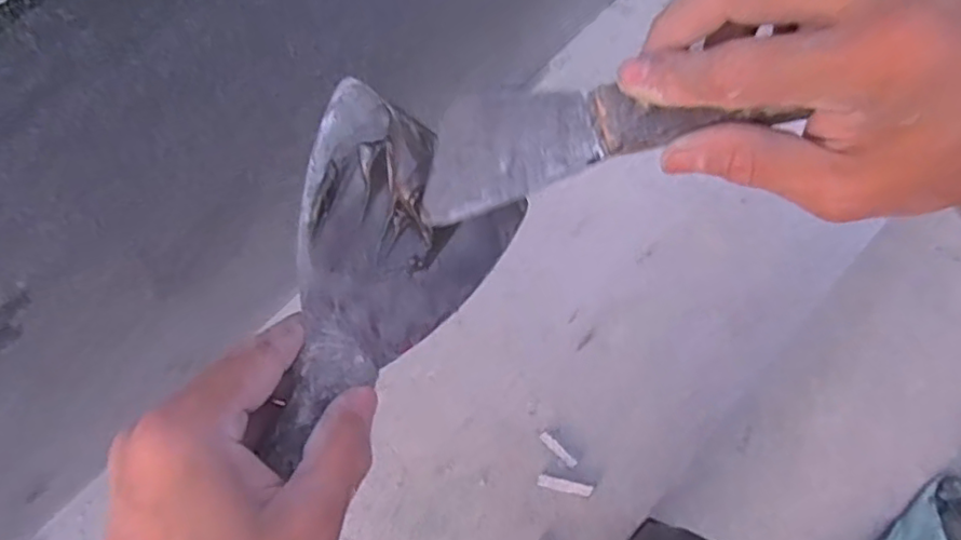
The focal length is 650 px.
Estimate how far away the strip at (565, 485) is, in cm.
61.8
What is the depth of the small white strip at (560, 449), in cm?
63.8
